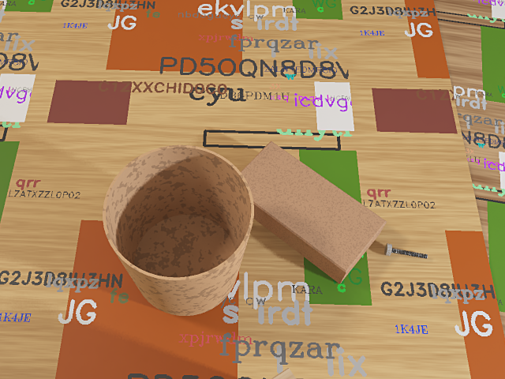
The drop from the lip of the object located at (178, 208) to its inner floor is 2.6 inches.
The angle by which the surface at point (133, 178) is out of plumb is 4 degrees.
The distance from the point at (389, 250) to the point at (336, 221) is 1.4 inches.
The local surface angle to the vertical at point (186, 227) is 90 degrees.
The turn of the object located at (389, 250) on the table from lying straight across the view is 10 degrees.
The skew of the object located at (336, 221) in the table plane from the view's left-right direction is 39 degrees.
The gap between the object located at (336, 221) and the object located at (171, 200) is 0.7 inches.
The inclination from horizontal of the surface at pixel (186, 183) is 86 degrees.
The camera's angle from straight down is 29 degrees.
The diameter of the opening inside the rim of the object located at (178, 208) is 2.7 inches.
